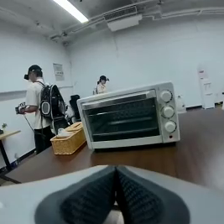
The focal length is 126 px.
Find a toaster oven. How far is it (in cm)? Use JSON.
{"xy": [128, 115], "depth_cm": 53.7}
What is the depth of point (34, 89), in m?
1.373
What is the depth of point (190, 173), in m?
0.321
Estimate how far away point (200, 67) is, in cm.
326.8
